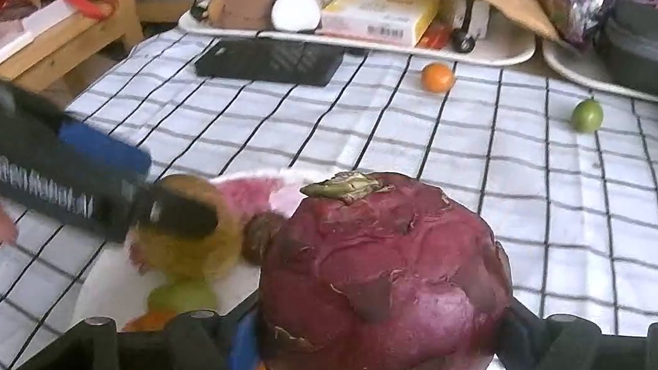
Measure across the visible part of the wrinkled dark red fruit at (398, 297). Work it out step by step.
True size ≈ 6.0 cm
Endpoints: (259, 295), (510, 299)
Size in the image = √((510 - 259)² + (299 - 295)²) = 251 px
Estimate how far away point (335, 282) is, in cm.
9.9
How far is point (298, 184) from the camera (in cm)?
28.9
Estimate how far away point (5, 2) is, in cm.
68.9
